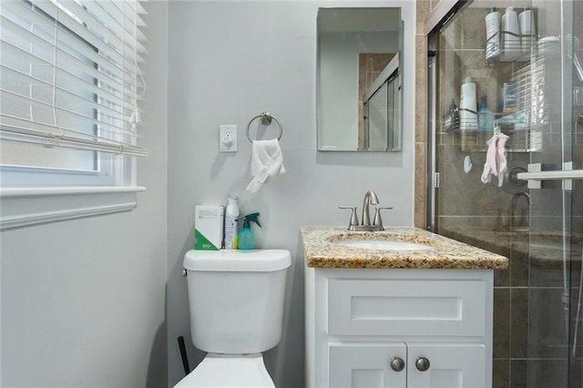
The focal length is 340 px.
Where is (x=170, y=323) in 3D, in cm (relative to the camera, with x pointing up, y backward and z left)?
(-58, -153, 54)

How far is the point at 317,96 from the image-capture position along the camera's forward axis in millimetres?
1492

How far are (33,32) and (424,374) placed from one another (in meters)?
1.27

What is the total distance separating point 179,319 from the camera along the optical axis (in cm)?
153

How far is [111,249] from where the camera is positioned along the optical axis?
1050mm

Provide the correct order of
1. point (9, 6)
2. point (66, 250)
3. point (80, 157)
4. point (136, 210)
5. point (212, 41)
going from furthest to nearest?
1. point (212, 41)
2. point (136, 210)
3. point (80, 157)
4. point (66, 250)
5. point (9, 6)

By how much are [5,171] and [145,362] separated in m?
0.89

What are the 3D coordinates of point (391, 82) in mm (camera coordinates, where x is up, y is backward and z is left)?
(489, -1489, -437)

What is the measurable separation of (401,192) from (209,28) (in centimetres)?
112

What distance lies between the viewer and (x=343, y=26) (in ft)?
4.87

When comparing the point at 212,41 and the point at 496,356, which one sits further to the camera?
the point at 212,41

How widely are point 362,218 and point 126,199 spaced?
92cm

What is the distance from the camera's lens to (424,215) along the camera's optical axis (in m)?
1.49

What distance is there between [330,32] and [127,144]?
97 cm

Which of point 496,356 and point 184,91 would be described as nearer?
point 496,356

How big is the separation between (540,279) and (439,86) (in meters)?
0.85

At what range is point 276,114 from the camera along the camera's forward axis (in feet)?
4.94

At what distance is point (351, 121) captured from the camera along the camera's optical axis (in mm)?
1482

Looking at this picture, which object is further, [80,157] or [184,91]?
[184,91]

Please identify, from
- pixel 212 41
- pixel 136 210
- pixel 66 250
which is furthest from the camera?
pixel 212 41

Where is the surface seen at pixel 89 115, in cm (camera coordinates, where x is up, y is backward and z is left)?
(25, -106, 63)

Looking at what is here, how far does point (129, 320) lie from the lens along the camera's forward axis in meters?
1.17

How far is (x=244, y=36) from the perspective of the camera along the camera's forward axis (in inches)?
59.1
